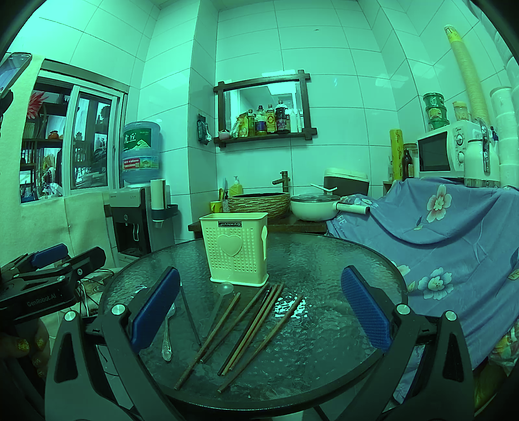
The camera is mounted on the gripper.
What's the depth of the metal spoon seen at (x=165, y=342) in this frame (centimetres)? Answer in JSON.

{"estimate_cm": 23}

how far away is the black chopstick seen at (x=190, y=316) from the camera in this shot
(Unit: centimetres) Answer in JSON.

{"estimate_cm": 31}

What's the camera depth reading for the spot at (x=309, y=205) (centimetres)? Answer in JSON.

{"estimate_cm": 99}

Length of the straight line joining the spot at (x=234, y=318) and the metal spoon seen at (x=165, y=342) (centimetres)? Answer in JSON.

{"estimate_cm": 13}

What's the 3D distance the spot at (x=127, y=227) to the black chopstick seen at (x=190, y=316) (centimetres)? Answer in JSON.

{"estimate_cm": 101}

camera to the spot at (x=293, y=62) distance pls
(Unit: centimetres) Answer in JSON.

{"estimate_cm": 128}

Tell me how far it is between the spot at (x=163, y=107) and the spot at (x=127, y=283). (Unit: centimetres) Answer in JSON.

{"estimate_cm": 122}

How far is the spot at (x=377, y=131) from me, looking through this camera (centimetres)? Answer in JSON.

{"estimate_cm": 122}

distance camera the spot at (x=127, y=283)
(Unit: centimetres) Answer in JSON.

{"estimate_cm": 41}

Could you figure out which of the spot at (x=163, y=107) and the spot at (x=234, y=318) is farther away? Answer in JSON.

{"estimate": "spot at (x=163, y=107)"}

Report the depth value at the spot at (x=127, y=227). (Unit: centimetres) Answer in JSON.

{"estimate_cm": 104}

